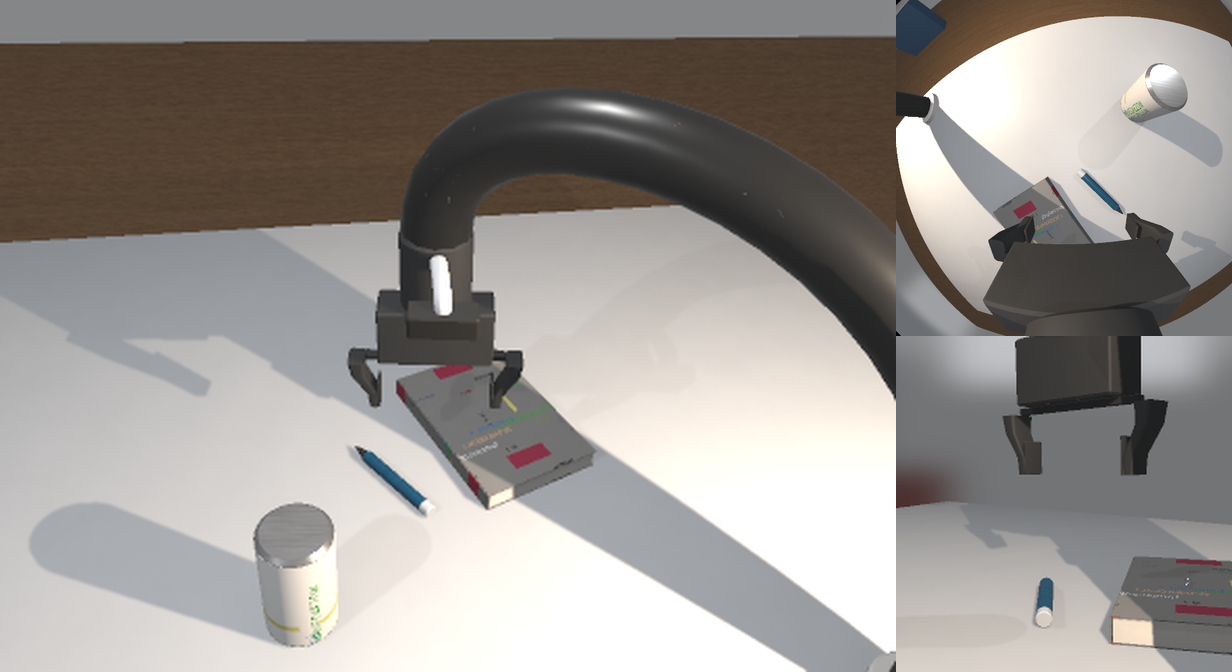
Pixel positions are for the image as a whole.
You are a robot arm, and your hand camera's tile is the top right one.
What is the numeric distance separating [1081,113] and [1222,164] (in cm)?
39.9

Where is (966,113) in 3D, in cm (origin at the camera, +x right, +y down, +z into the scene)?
(-22.9, -12.6, 28.3)

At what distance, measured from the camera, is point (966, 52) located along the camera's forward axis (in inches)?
43.27

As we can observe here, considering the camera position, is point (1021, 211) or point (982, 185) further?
point (982, 185)

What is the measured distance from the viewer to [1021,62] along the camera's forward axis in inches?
10.03

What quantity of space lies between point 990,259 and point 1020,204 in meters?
0.24

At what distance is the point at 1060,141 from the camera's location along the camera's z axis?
273 millimetres

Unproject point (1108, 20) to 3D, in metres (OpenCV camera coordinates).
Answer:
(0.099, -0.352, 0.216)

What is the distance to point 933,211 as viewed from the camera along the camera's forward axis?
34.3 cm

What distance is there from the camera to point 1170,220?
0.898 ft

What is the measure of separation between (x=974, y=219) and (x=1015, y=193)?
154mm

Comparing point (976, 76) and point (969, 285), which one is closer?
point (976, 76)

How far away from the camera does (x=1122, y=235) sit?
289 mm

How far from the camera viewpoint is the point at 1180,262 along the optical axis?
289 millimetres

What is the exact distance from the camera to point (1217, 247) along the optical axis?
26.9 centimetres

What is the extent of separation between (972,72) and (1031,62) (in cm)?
16.2

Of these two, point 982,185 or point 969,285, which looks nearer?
point 982,185
